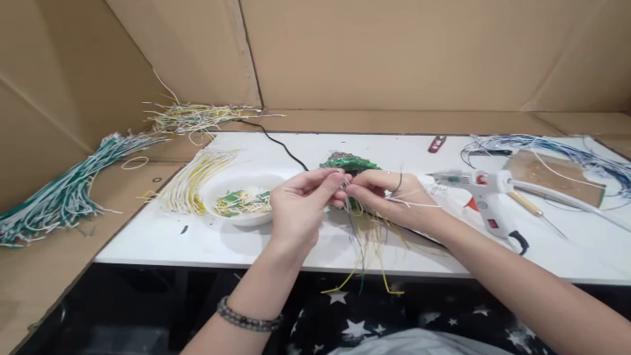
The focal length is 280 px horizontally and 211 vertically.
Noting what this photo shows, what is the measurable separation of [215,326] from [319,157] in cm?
37.1

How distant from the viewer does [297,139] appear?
2.016 ft

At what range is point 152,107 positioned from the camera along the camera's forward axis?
684 mm

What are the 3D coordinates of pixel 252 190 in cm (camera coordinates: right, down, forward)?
(-9.2, 2.6, 41.4)

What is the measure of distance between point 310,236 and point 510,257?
20.1 cm

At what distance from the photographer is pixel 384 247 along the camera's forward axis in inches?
13.41

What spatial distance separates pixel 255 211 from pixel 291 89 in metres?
0.516

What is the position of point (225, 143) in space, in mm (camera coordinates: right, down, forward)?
(-192, -99, 604)

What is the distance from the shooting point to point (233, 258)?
343 millimetres

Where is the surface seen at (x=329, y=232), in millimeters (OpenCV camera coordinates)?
(19, 98, 370)

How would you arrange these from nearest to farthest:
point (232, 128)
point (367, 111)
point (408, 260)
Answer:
point (408, 260) < point (232, 128) < point (367, 111)

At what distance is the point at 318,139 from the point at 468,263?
16.89 inches

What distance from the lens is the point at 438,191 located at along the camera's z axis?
432mm

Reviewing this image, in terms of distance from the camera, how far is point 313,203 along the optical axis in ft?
0.967

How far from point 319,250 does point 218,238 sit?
13.4cm

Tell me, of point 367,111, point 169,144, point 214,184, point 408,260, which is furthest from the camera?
point 367,111

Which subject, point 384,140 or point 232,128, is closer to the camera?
point 384,140

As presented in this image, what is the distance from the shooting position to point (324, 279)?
1.444ft

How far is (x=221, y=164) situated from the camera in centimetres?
52.7

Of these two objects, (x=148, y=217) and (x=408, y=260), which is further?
(x=148, y=217)

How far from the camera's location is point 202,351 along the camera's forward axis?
270 mm

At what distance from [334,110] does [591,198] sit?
59.0cm

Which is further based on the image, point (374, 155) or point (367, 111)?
point (367, 111)
